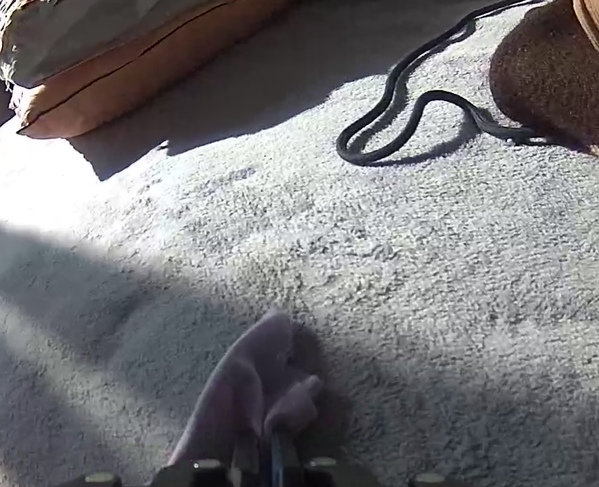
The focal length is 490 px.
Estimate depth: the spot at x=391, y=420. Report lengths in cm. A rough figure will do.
The depth is 15 centimetres.

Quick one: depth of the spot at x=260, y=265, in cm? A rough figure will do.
It's 24 centimetres away.

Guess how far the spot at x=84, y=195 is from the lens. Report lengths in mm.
The spot at x=84, y=195 sits about 423 millimetres away.

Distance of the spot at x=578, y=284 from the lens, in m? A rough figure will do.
It's roughly 0.16 metres from the lens.

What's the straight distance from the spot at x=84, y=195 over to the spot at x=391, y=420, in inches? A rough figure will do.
15 inches or so.

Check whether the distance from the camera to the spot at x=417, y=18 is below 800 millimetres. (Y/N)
Y

